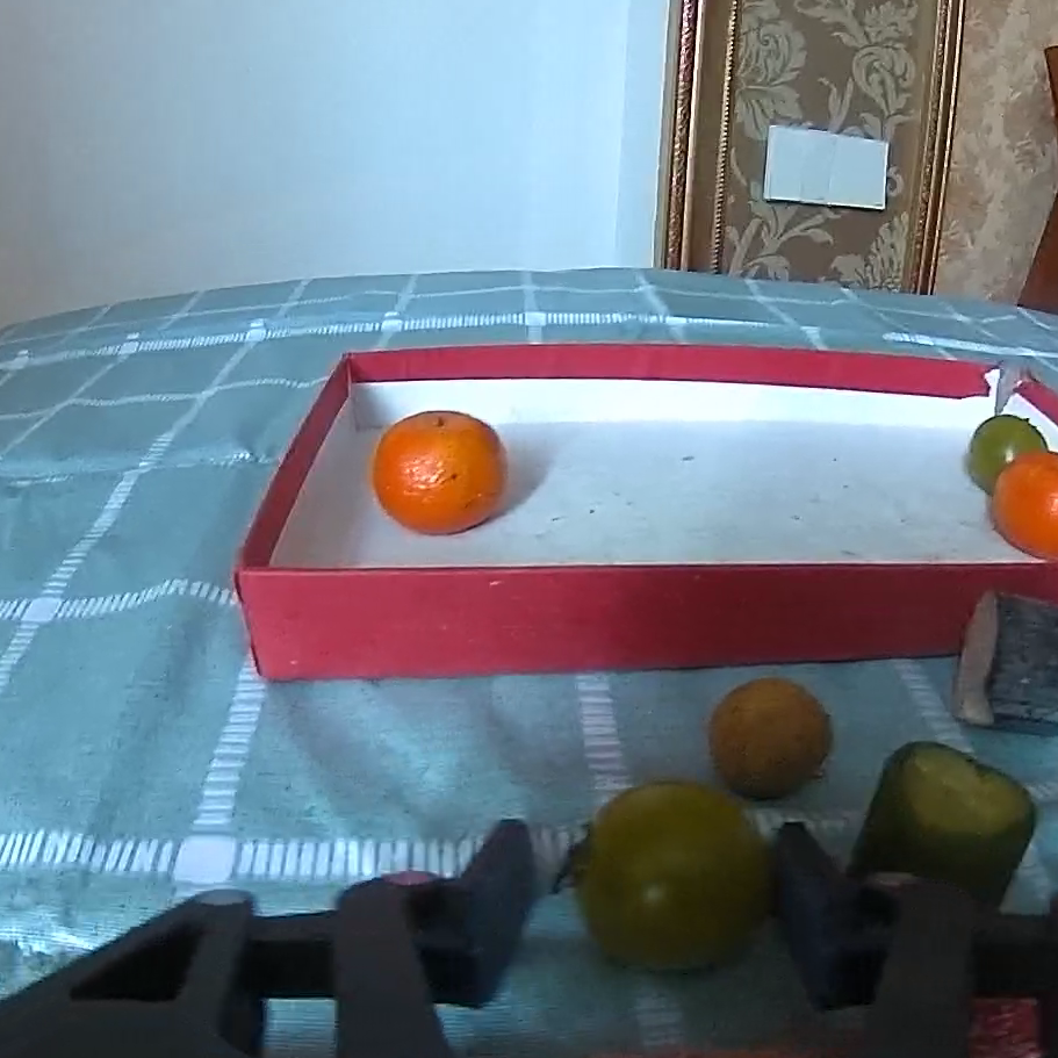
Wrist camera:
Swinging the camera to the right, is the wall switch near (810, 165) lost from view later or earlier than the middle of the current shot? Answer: later
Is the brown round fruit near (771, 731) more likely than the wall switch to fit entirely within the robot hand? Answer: yes
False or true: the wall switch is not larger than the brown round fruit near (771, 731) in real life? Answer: false
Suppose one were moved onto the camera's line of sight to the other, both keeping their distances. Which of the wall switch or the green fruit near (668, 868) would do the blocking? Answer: the green fruit
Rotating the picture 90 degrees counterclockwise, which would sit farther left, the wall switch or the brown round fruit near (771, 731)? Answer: the wall switch
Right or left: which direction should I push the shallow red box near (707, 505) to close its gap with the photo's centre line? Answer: left
